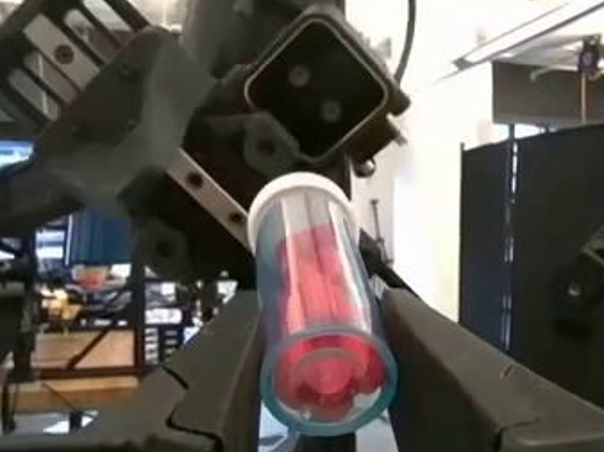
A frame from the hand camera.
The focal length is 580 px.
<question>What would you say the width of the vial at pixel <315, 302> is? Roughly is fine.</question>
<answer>2 cm</answer>
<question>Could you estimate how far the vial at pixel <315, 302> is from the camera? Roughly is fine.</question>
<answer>10 cm</answer>
